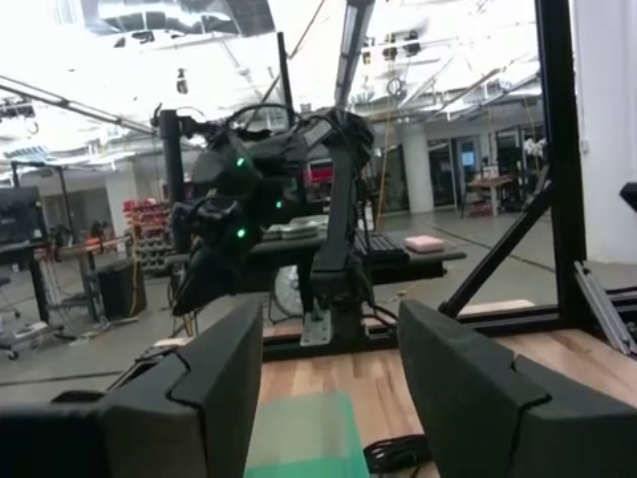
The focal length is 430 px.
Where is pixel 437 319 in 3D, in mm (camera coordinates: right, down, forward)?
(25, 17, 93)

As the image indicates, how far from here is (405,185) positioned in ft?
15.723

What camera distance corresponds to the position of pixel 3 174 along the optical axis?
4.568 m

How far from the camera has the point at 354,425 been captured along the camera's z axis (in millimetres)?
494

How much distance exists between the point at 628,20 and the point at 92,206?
4933 millimetres

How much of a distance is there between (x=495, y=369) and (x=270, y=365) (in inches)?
26.27

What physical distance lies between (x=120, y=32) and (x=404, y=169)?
10.089 feet

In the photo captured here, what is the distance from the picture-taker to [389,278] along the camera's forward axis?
42.79 inches

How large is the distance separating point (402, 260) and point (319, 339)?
41.8 centimetres

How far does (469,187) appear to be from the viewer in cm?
478.5

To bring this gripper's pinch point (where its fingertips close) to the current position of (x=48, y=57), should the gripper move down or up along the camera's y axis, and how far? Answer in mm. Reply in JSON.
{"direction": "up", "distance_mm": 1667}

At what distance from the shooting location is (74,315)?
12.528 ft

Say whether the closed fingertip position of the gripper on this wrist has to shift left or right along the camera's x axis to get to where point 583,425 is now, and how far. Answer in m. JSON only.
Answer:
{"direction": "right", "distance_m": 0.027}

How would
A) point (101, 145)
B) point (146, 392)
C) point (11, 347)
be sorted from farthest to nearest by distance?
point (101, 145)
point (11, 347)
point (146, 392)

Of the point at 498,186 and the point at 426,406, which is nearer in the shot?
the point at 426,406

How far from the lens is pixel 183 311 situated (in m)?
0.515

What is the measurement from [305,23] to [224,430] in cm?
426.5

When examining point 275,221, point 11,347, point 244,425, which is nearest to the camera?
point 244,425

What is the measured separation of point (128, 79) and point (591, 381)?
15.715 feet

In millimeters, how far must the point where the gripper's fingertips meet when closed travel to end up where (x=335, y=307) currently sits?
627

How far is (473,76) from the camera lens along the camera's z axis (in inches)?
182.18

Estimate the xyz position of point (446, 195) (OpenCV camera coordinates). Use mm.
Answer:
(1399, -472, 4812)

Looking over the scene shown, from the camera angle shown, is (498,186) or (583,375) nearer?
(583,375)

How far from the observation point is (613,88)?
315.6 cm

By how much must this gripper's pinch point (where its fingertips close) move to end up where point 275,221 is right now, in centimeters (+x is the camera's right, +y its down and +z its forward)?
(-5.9, -4.3, 43.5)

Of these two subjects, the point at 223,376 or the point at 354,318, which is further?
the point at 354,318

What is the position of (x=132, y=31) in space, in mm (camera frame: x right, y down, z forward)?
(-1631, -1816, 3654)
